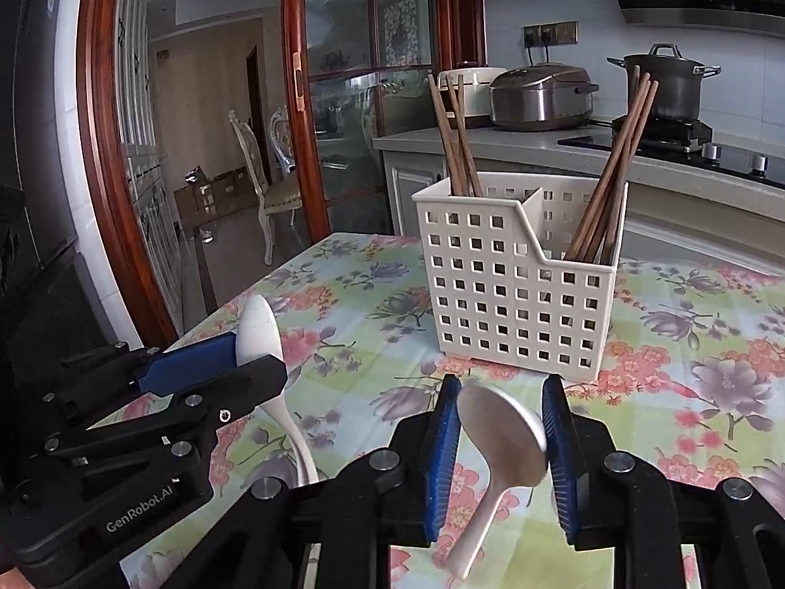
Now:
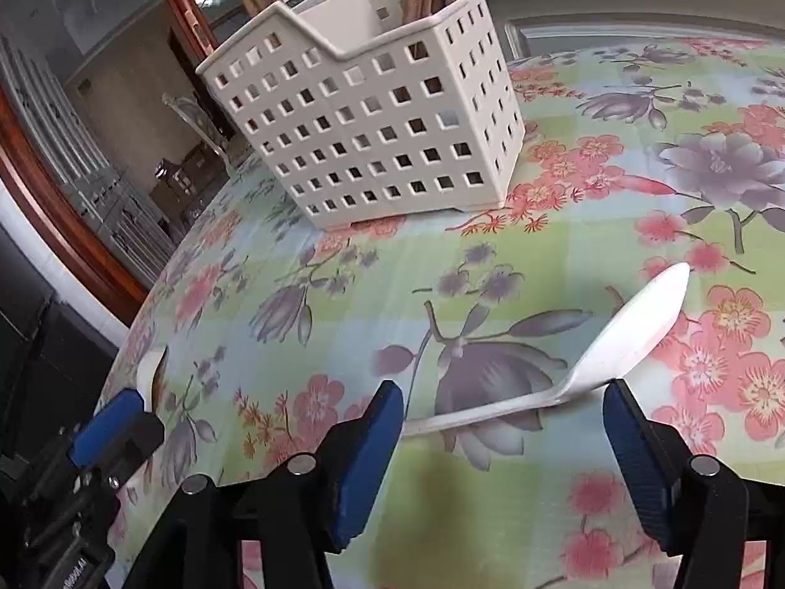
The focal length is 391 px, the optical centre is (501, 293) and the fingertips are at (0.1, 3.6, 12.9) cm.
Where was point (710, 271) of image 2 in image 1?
[712, 447]
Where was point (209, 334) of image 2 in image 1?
[316, 394]
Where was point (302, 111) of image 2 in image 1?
[488, 275]
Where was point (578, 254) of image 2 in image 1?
[639, 426]
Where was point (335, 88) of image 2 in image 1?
[525, 276]
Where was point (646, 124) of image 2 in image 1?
[685, 344]
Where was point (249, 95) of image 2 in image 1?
[450, 242]
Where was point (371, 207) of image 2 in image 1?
[498, 354]
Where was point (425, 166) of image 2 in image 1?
[557, 345]
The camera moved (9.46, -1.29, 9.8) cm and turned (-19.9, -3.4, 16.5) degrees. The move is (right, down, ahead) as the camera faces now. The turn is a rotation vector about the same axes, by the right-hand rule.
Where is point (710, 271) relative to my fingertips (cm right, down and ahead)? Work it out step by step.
Match in image 1: (712, 447)
Lens distortion: too large to triangulate
Depth ≈ 14.6 cm
Right of the camera ≈ 8.7 cm
Down from the camera ≈ -0.9 cm
From the fingertips = (right, down, depth) - fingertips = (8.7, -0.9, 14.6) - (0.1, 3.6, 12.9) = (8.6, -4.5, 1.7) cm
Between the fingers? no
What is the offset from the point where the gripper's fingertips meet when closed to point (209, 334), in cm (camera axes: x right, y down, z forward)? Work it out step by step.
Match in image 1: (316, 394)
Lens distortion: too large to triangulate
Depth ≈ 23.4 cm
Right of the camera ≈ -22.2 cm
Down from the camera ≈ 3.1 cm
From the fingertips = (right, down, depth) - fingertips = (-22.2, 3.1, 23.4) - (0.1, 3.6, 12.9) = (-22.3, -0.5, 10.5) cm
Between the fingers? no
